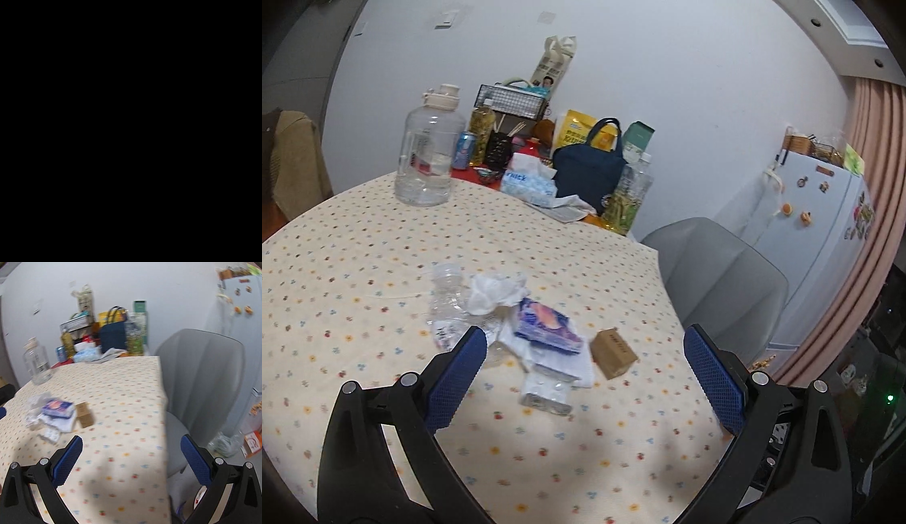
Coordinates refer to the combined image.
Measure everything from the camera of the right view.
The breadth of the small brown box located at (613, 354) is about 4 centimeters.
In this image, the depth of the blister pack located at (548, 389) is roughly 20 centimeters.
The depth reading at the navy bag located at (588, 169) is 66 centimeters.
